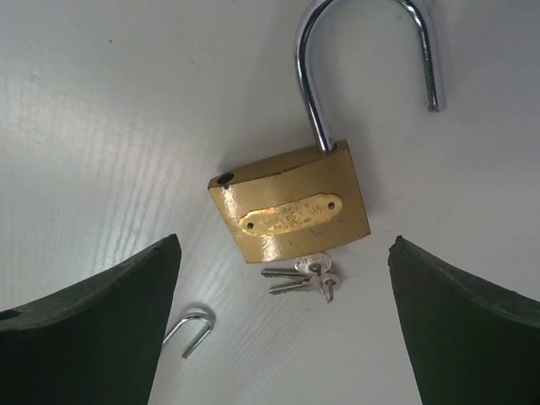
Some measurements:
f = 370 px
What distance separates the surface at (x=167, y=89) from the camera (centimetres)? Number only. Answer: 16.1
Checking: how far is the large brass padlock located at (x=290, y=211) from my camera right now (centimetres)? Number only. Answer: 17.1
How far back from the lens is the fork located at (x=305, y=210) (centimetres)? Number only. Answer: no fork visible
